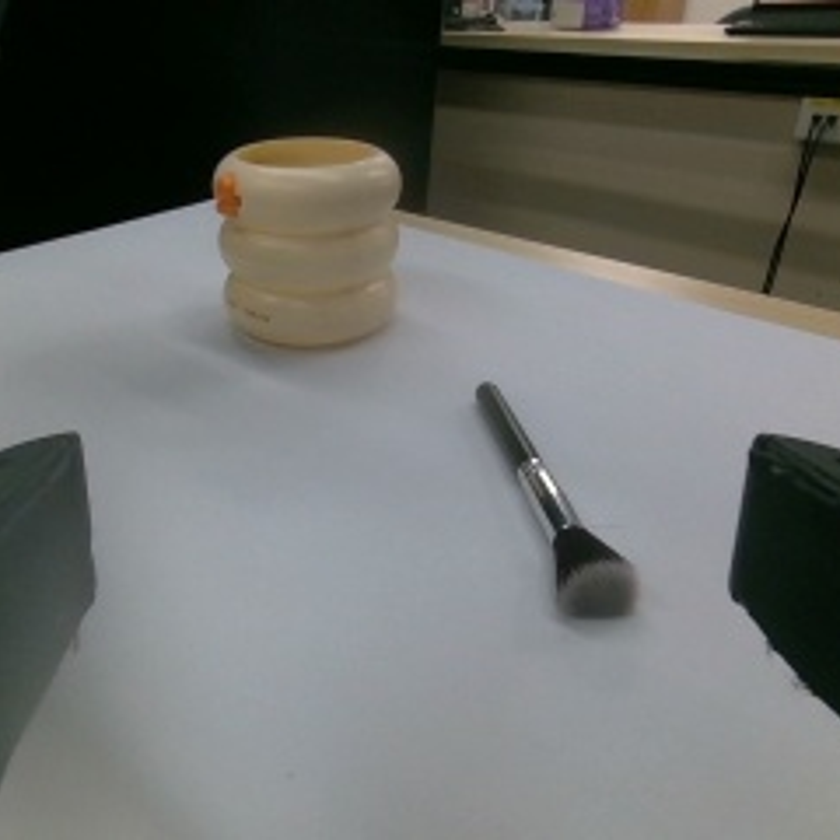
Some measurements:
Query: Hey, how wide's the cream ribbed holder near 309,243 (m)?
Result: About 0.098 meters
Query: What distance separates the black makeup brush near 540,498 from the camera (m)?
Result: About 0.288 meters
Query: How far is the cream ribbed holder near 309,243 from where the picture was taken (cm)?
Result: About 39.6 centimeters
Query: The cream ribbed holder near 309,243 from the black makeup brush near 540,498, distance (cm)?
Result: About 18.7 centimeters
